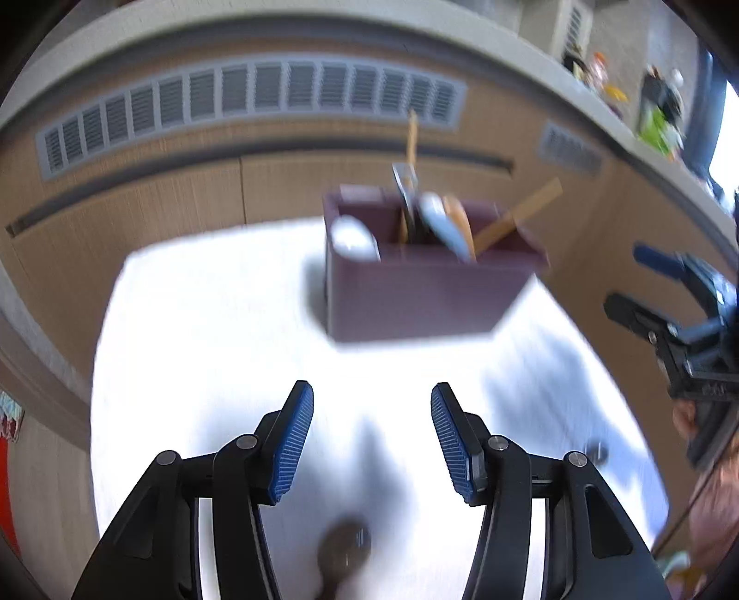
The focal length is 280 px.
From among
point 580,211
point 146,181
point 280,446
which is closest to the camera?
point 280,446

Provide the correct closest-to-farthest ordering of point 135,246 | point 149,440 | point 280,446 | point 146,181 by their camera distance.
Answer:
point 280,446, point 149,440, point 146,181, point 135,246

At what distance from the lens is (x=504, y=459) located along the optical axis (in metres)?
0.065

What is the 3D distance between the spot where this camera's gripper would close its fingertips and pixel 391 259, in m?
0.083

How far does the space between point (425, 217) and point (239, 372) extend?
0.189m

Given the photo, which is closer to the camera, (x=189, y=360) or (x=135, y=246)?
(x=189, y=360)

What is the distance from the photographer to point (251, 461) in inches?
2.63

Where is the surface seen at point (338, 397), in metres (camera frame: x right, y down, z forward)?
(-0.025, 0.066, 0.214)

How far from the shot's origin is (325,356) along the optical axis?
0.237 metres

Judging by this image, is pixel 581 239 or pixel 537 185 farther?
pixel 581 239

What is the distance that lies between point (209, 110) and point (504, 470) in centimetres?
37.6

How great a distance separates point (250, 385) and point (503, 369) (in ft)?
0.758

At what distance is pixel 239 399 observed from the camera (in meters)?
0.196

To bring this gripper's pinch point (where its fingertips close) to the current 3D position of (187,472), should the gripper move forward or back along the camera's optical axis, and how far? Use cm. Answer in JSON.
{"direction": "back", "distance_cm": 6.9}

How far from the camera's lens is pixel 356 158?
0.335m

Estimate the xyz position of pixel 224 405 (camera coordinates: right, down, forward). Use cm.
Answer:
(-11.2, 7.2, 19.0)

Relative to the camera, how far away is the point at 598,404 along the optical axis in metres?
0.238

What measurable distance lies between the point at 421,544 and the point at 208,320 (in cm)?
25.9

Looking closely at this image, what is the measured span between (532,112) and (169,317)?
1.938 ft

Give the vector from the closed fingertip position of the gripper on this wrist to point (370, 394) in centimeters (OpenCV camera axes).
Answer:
(0.0, 3.1, 8.9)

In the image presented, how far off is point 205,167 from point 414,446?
1.213 ft

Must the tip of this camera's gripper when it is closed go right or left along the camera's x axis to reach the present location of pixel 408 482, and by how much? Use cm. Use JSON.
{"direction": "right", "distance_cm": 2.7}

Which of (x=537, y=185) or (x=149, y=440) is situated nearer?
(x=149, y=440)

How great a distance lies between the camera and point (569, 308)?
2.456 feet

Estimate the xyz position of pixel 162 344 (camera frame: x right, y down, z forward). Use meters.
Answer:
(-0.191, 0.029, 0.209)

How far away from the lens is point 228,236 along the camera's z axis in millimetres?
328

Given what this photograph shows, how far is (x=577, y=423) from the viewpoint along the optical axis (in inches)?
8.70
